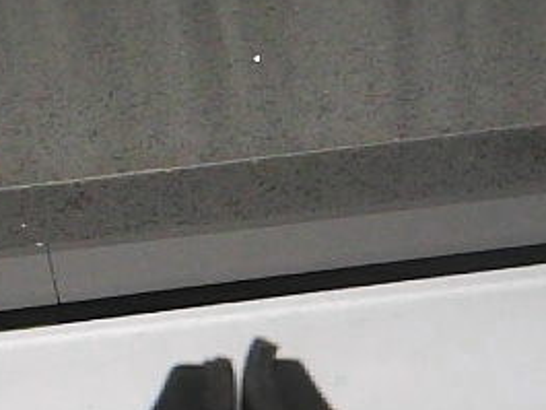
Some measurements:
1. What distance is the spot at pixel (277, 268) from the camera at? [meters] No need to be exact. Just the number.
0.60
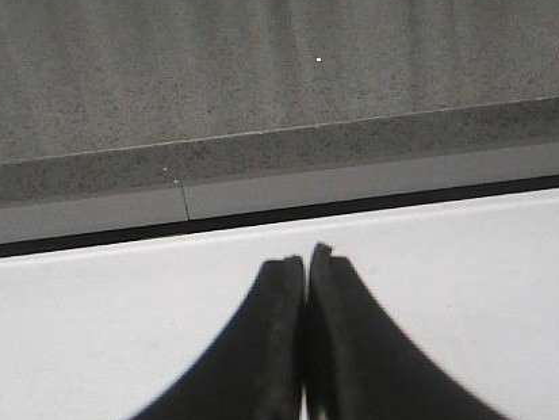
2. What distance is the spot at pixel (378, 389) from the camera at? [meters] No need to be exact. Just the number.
0.08
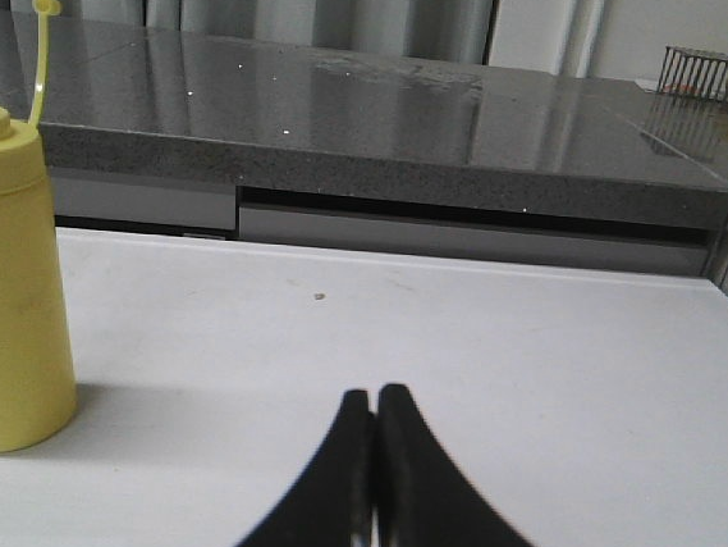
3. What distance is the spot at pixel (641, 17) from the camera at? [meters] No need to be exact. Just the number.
1.06
